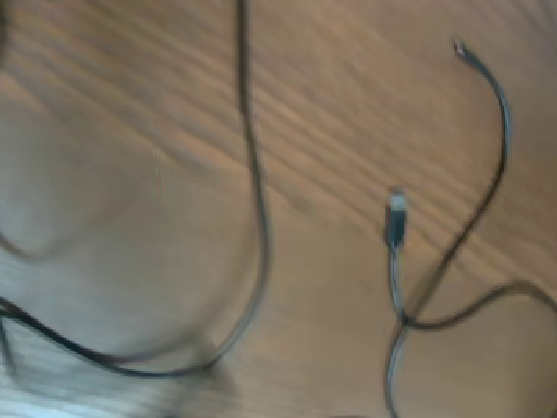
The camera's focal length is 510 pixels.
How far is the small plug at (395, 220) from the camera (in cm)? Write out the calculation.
True size ~ 4.8 cm
Endpoints: (395, 188), (395, 249)
Apparent size = 249 - 188 = 61 px
Depth = focal length * true size / apparent size = 510 * 4.8 / 61 = 40.1 cm
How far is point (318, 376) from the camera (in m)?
0.40
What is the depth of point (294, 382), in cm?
39.5
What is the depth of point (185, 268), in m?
0.34
